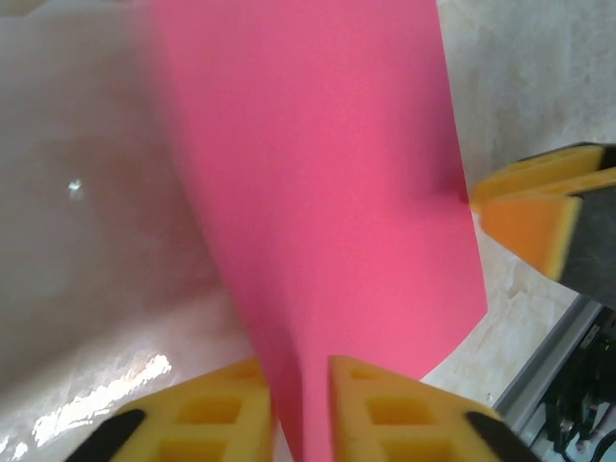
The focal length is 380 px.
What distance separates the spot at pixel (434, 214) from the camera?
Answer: Around 19.9 cm.
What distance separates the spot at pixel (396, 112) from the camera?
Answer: Around 17.3 cm.
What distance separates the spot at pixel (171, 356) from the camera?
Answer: Around 12.2 cm.
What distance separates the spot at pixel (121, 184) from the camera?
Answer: Around 10.8 cm.
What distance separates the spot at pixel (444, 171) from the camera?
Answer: Around 20.1 cm.
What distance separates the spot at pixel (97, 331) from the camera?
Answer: Around 10.8 cm.
